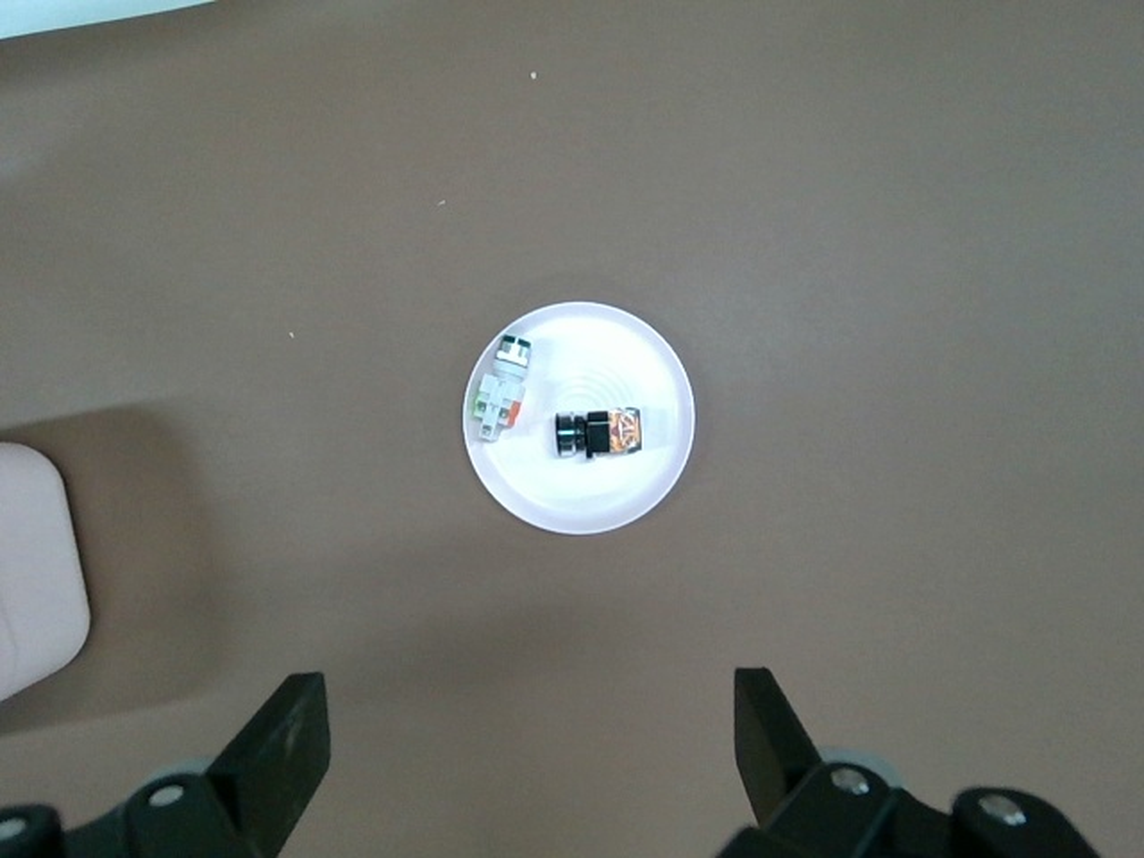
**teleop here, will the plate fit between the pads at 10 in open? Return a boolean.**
True

